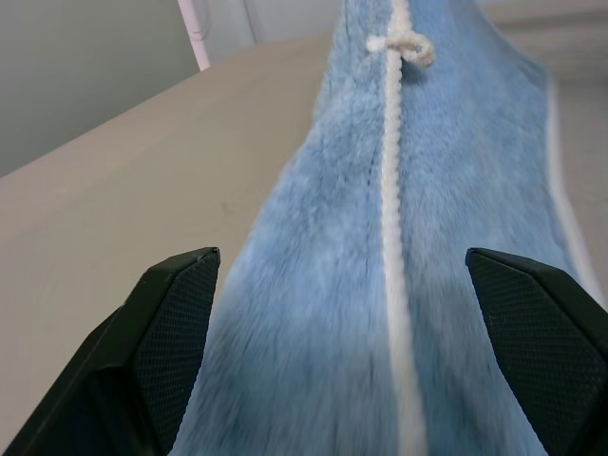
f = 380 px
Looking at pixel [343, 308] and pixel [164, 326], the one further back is pixel [343, 308].
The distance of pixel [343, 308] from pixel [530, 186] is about 11.5 centimetres.
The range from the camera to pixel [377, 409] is 9.6 centimetres.
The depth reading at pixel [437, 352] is 10.2 centimetres.
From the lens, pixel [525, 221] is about 15.0 centimetres away.
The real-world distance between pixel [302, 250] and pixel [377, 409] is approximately 5.6 centimetres.
